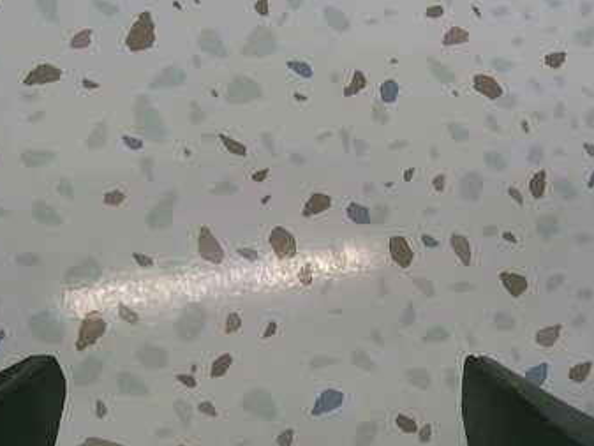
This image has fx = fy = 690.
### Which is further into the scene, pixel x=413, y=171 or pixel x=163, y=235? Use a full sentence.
Out of pixel x=413, y=171 and pixel x=163, y=235, the one further from the camera is pixel x=413, y=171.

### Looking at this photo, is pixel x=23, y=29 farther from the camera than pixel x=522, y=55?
nope

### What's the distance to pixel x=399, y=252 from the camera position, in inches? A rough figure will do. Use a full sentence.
The distance between the camera and pixel x=399, y=252 comes out to 16 inches.

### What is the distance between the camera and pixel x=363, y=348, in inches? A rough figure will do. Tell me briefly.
Pixel x=363, y=348 sits 15 inches from the camera.

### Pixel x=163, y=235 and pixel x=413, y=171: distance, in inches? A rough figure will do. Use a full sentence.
Measured point to point, pixel x=163, y=235 and pixel x=413, y=171 are 6 inches apart.

